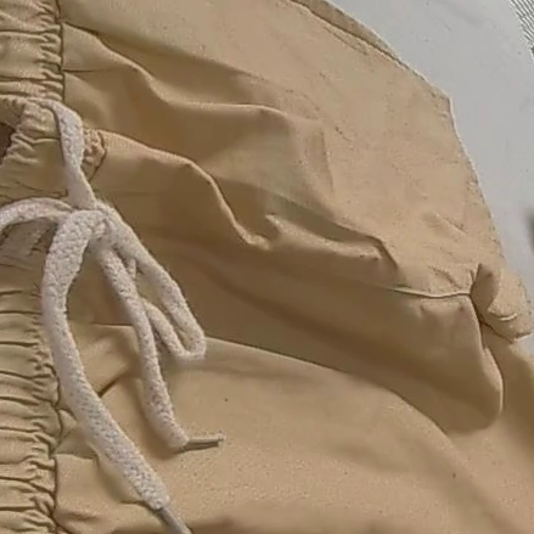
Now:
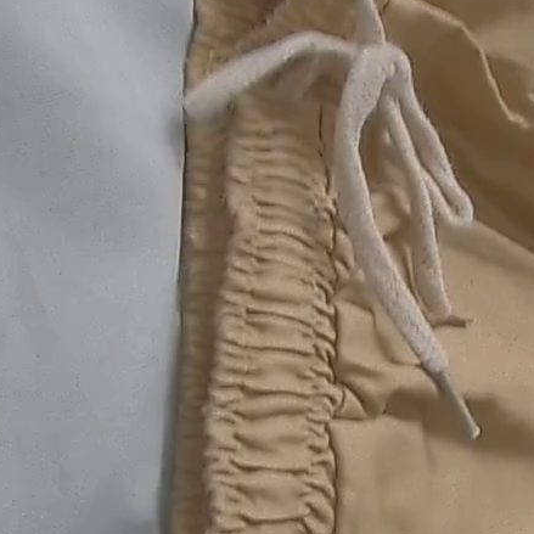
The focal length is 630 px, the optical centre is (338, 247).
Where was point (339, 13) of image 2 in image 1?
[53, 175]
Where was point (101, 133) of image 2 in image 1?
out of view
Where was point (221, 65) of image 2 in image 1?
out of view
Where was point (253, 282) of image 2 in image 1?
out of view
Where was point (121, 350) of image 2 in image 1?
out of view
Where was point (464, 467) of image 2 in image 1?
out of view
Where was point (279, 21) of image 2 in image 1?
out of view
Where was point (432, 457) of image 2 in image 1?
out of view
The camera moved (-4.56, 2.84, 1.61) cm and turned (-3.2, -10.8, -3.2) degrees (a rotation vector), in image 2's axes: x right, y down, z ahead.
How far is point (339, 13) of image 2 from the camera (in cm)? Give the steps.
In image 1: (53, 175)
Lens distortion: too large to triangulate
Estimated depth ~ 15.6 cm
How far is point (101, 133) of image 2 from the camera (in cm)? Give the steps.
In image 1: out of view, so can't triangulate
Estimated depth ~ 11.9 cm
